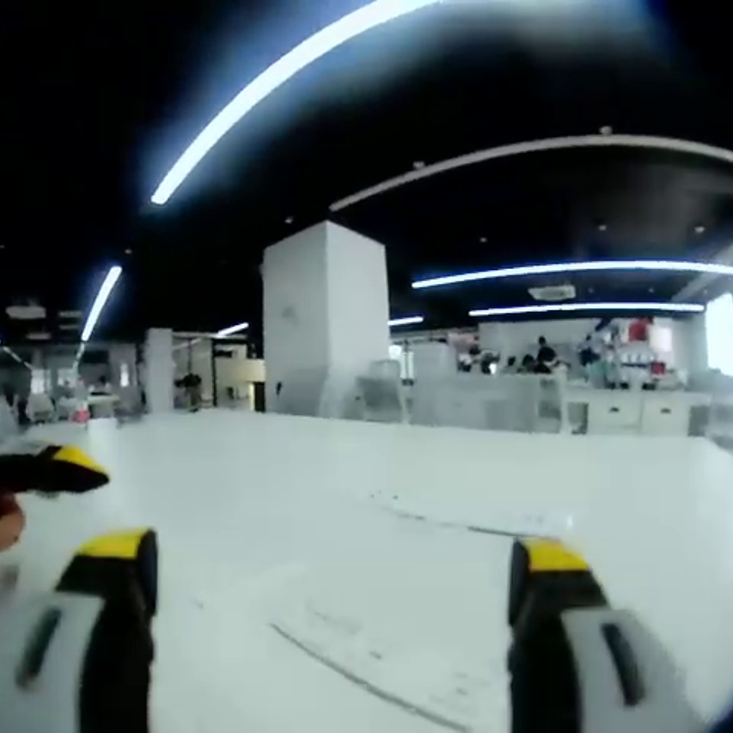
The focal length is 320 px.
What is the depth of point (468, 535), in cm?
29.3
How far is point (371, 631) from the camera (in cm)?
17.1
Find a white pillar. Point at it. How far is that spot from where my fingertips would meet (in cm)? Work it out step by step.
Where the fingertips would meet: pixel (356, 517), depth ≈ 12.8 cm
White pillar: pixel (326, 283), depth ≈ 264.9 cm
Forward = object depth − fingertip depth = 264.9 − 12.8 = 252.1 cm
Right of the fingertips ≈ -4.8 cm
Down from the fingertips ≈ -94.5 cm
Distance = √(forward² + right² + down²) = √(252.1² + (-4.8)² + (-94.5)²) = 269.3 cm
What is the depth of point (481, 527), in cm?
30.5
